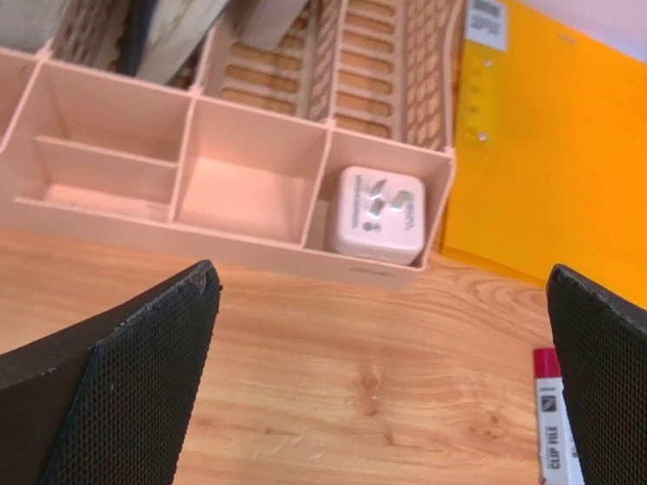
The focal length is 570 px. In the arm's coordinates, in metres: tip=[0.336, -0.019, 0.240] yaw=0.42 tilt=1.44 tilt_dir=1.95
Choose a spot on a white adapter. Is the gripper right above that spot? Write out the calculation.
White adapter: pixel (377, 215)
Where the gripper would land: (256, 428)
Offset right in the picture ~ 0.051 m
Offset up in the picture ~ 0.120 m
Picture right, in the arm's axes = (cos(yaw), sin(yaw)) = (cos(0.42), sin(0.42)) = (0.913, 0.408)
Picture up, in the arm's axes = (-sin(yaw), cos(yaw)) = (-0.408, 0.913)
Move = offset right * picture right + offset up * picture up = 0.051 * (0.913, 0.408) + 0.120 * (-0.408, 0.913) = (-0.002, 0.130) m
Target = tip + move = (0.336, -0.019) + (-0.002, 0.130) = (0.334, 0.111) m
Distance to move = sqrt((-0.002)**2 + 0.130**2) = 0.130 m
Lined up (within 0.02 m)? 0.130 >= 0.02, so no
